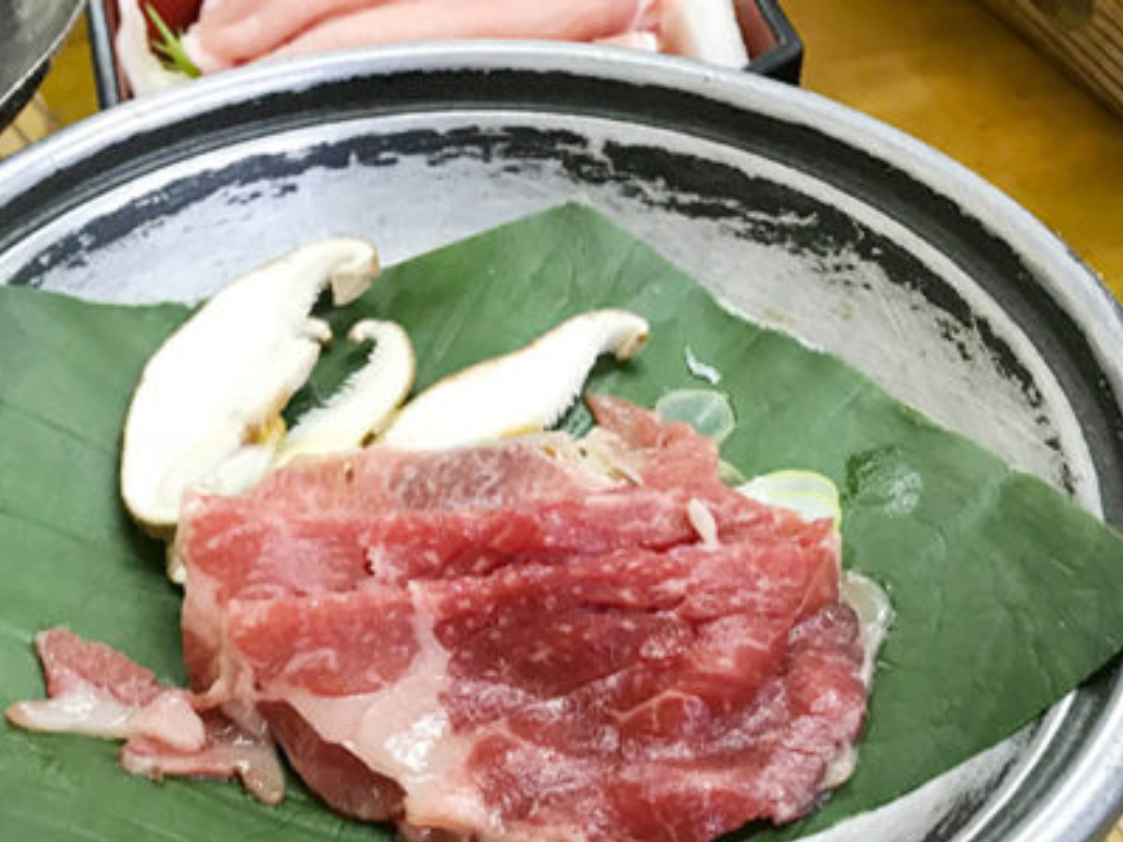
Give me the depth of point x=789, y=274. Report lengths in centimetres.
40.4 cm
Give me the depth of the sliced mushroom at x=232, y=381. Report lengths in centimetres.
39.5 cm
Give me the depth of the raw meat portion at x=533, y=646. Report lengths in centimetres.
36.1 cm
Give me the depth of point x=527, y=361. Report lengths in centimetres.
39.7 cm
Give me the depth of point x=136, y=781. Report lengths in centimetres.
34.8 cm
Give me the depth of point x=879, y=682. Report lengths in centimetres.
36.1 cm
What is the direct line distance between the raw meat portion at x=533, y=646 and the sliced mushroom at x=232, y=381 in centimetres?
7.1 cm
